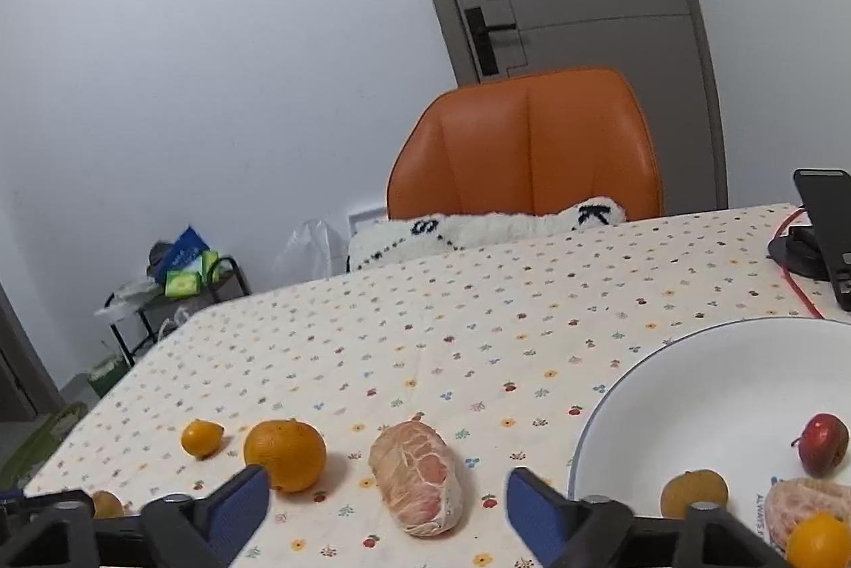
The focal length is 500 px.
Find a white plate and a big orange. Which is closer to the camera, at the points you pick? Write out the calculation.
White plate: pixel (674, 367), depth ~ 20.3 cm
Big orange: pixel (285, 455), depth ~ 24.2 cm
Compare the depths: 20.3 < 24.2
Answer: white plate
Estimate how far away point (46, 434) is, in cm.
219.8
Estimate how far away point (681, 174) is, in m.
1.448
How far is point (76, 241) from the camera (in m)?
2.046
